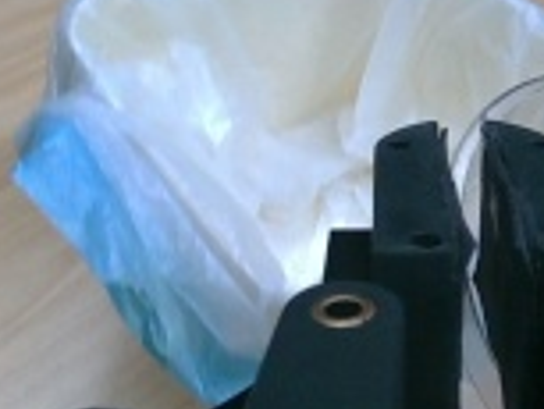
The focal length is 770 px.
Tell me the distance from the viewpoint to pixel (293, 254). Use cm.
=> 36.8 centimeters
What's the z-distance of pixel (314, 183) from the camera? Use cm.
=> 38.5 centimeters
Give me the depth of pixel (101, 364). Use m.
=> 0.353 meters
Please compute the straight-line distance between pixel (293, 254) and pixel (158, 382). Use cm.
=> 8.1 centimeters
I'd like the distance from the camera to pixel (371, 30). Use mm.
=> 353 millimeters
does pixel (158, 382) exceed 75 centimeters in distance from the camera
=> No
